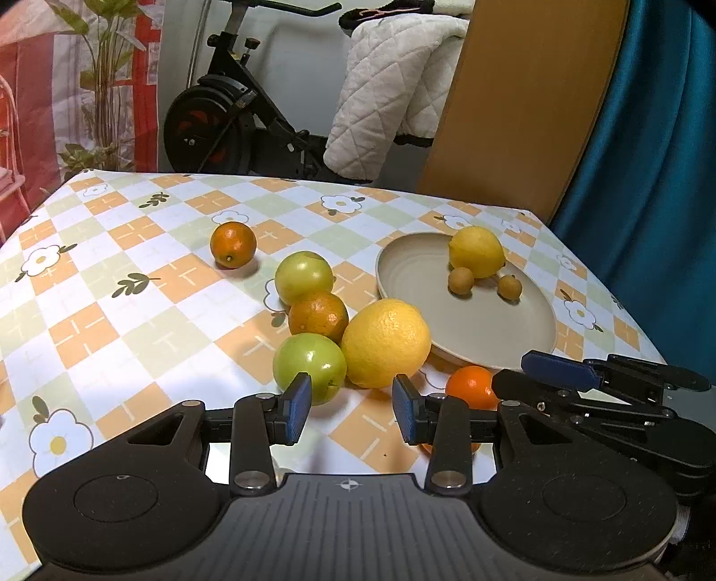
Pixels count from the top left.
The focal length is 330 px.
From where the picture was taken, the large yellow citrus @ [386, 343] is about 205 millimetres away.
In this photo, of the white quilted jacket @ [385, 90] and the exercise bike @ [215, 130], the one closer to the camera is the white quilted jacket.
The straight-line distance between the lemon @ [477, 251] and the wooden panel @ [528, 103] is 451 millimetres.
The distance between the lens and the beige plate @ [448, 322] is 296 millimetres.
Behind point [538, 339], at a greater camera distance, sits the wooden panel @ [528, 103], by 219 millimetres.
Of the lemon @ [477, 251] and point [313, 458], the more remote from the camera is the lemon @ [477, 251].
As far as I can tell, point [287, 173] is 1111 millimetres from the camera.
Of point [191, 146] and point [450, 389], the shallower in depth is point [450, 389].
